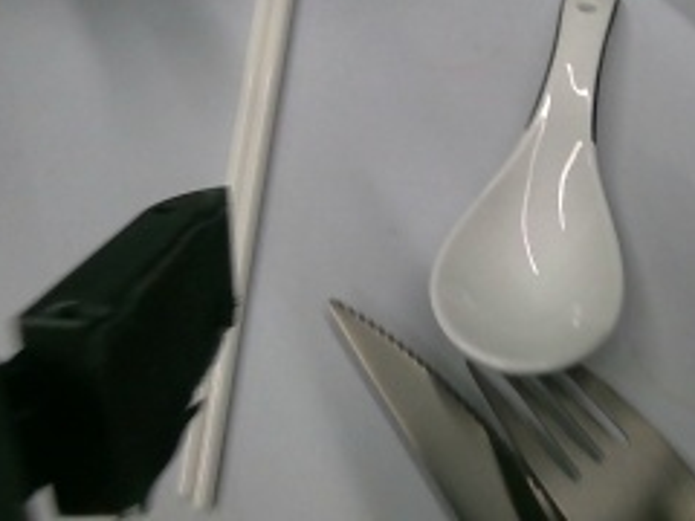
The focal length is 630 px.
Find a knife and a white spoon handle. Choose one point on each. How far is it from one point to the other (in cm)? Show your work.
Knife: pixel (464, 455), depth ≈ 13.7 cm
White spoon handle: pixel (589, 10), depth ≈ 19.5 cm
Offset across the image ≈ 12.0 cm
Depth offset = 19.5 − 13.7 = 5.8 cm
Distance = √(offset across the image² + depth offset²) = √(12.0² + 5.8²) = 13.3 cm
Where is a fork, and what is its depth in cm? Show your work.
Pixel: (612, 476)
Edges: (542, 484), (633, 408)
Apparent size = √((633 − 542)² + (484 − 408)²) = 119 px
True size ≈ 2.3 cm
Distance from the camera = focal length × true size / apparent size = 630 × 2.3 / 119 = 12.2 cm
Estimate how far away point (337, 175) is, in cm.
18.5
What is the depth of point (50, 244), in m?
0.19
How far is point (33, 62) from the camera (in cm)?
23.0
